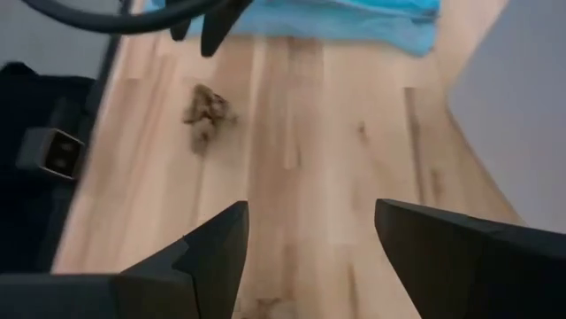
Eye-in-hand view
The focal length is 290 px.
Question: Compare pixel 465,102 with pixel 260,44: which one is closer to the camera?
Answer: pixel 465,102

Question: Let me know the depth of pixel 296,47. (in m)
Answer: 0.361 m

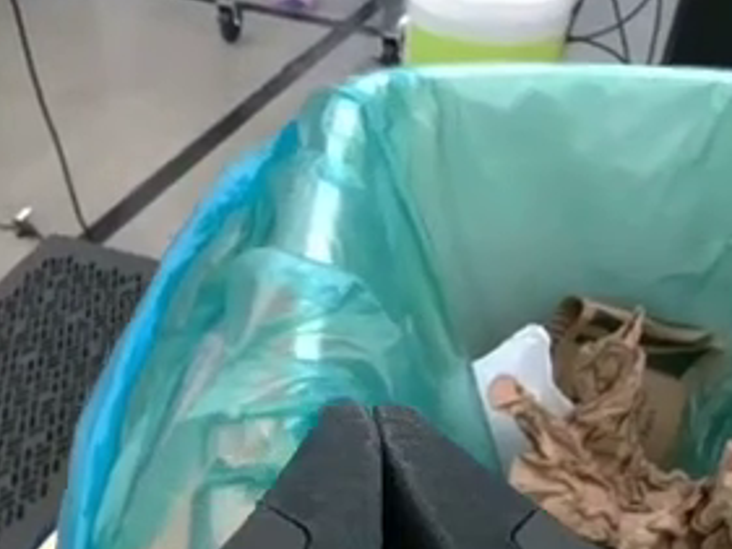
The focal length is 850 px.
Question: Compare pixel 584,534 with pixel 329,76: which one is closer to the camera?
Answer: pixel 584,534

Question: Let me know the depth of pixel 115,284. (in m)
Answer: 0.932 m

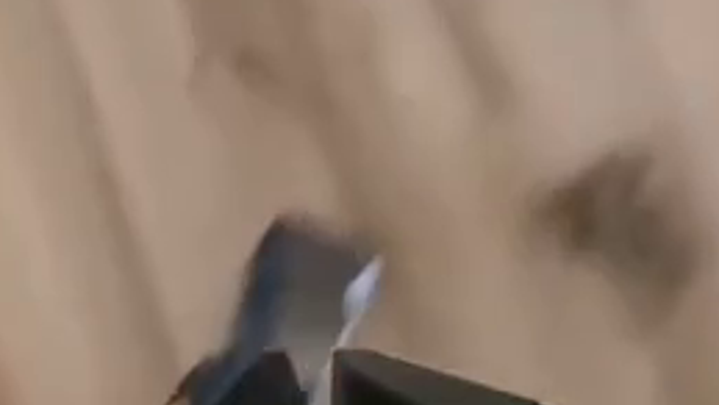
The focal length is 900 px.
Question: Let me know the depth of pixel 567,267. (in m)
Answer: 0.374 m

